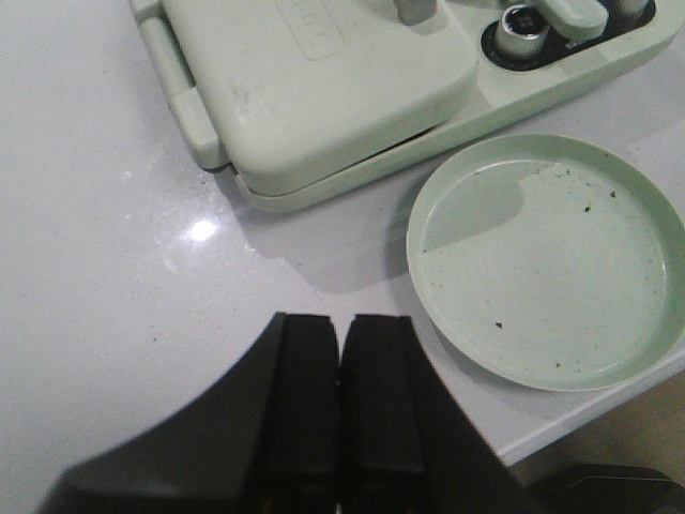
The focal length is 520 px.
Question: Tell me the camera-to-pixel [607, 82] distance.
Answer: 430 millimetres

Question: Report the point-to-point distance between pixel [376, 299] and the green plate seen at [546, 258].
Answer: 121 millimetres

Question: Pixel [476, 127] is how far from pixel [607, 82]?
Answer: 145 millimetres

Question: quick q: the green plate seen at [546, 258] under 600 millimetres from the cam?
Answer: yes

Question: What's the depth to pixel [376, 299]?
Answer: 366 millimetres

